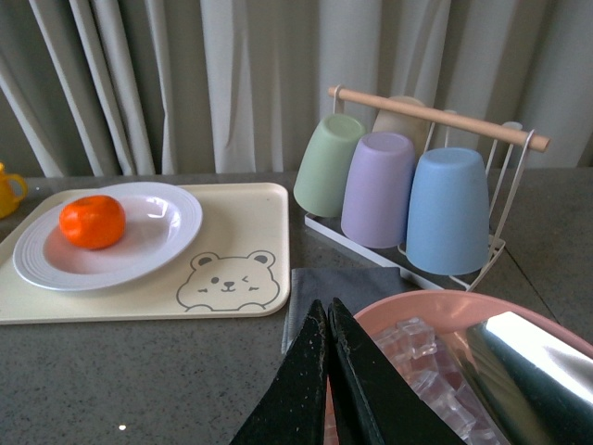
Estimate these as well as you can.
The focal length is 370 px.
Prompt: Let me know the depth of pixel (209,368). Answer in a sentence.
Response: In this image, the depth of pixel (209,368) is roughly 33.7 cm.

Prompt: Pixel (536,117) closer than 26 cm to the lens? Write 1 for yes and 0 for no.
Response: 0

Prompt: From this vantage point, how far off is pixel (300,338)? Answer in a sentence.
Response: The depth of pixel (300,338) is 8.1 cm.

Prompt: Tell me how far into the scene pixel (149,374) sits, measured from the camera. Answer in a sentence.
Response: The camera is separated from pixel (149,374) by 33.3 cm.

Prompt: What's the range from the camera to pixel (90,41)? Answer in a sentence.
Response: From where the picture was taken, pixel (90,41) is about 51.1 cm away.

Prompt: Which of pixel (62,120) and pixel (549,312) is at the front, depth-wise? Answer in a sentence.
Response: Depth-wise, of pixel (62,120) and pixel (549,312), the nearer is pixel (549,312).

